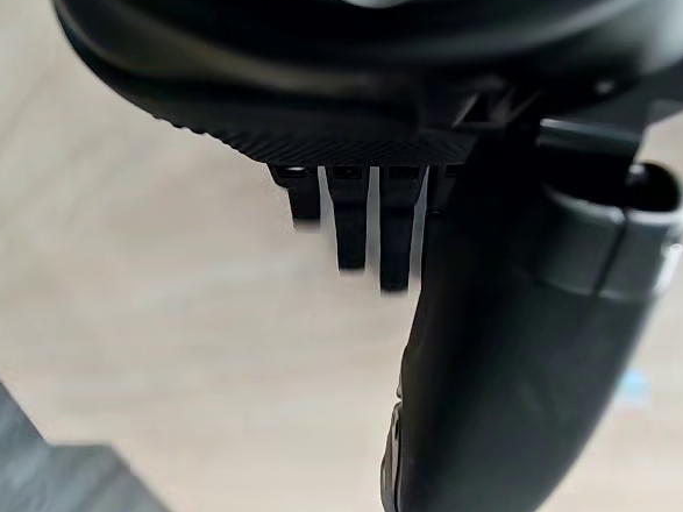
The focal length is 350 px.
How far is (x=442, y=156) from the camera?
0.070 metres

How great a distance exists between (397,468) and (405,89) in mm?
77

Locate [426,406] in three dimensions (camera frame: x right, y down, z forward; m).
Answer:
(0.016, 0.028, 0.063)

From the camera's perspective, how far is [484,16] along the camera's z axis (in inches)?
1.62

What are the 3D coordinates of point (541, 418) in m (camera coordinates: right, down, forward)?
(0.032, 0.026, 0.052)

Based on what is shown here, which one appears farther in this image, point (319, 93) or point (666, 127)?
point (666, 127)

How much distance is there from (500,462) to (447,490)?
0.050 feet

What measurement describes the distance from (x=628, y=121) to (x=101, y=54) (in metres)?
0.068

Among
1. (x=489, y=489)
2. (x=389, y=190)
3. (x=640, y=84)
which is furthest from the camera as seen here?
(x=389, y=190)

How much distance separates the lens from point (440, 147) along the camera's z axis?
6.5 cm

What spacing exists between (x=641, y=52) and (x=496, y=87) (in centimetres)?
1.7

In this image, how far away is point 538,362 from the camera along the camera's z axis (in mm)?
49

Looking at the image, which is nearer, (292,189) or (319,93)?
(319,93)

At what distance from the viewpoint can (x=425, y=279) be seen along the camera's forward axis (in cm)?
6.3

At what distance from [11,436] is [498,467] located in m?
0.678

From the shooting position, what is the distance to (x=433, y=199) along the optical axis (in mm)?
123

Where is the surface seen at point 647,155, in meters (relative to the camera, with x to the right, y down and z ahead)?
(0.147, -0.048, 0.158)

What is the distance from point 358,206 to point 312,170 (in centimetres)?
2.3

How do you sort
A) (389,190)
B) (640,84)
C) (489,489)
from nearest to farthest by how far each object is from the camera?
(640,84)
(489,489)
(389,190)

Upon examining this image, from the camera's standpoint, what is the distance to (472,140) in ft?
0.187

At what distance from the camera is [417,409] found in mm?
65

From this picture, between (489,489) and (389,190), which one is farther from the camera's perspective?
(389,190)

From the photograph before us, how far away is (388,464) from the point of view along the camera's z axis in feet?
0.272
